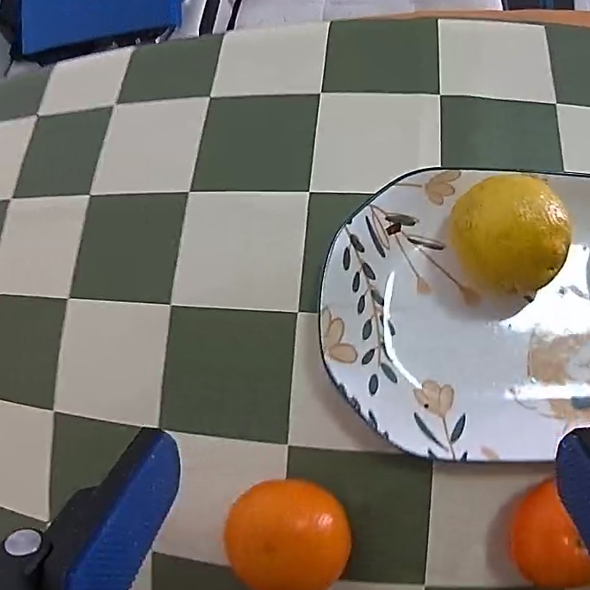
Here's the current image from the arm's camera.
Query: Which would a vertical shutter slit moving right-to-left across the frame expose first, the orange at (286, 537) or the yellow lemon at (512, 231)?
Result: the yellow lemon
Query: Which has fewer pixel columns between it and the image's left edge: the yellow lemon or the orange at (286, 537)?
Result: the orange
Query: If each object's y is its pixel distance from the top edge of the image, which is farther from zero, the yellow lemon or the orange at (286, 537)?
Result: the orange
